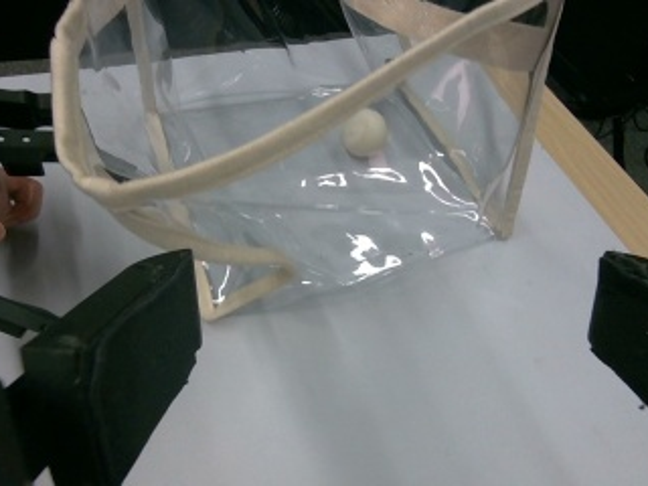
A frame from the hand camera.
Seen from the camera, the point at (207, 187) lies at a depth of 6 inches.
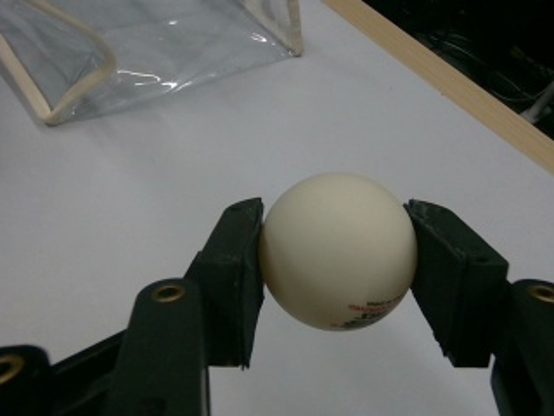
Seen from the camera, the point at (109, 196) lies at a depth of 10 inches.
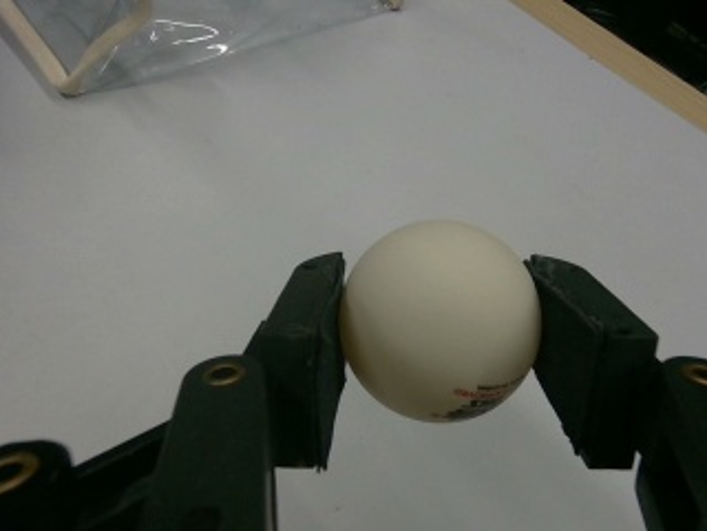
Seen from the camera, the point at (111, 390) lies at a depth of 8 inches.
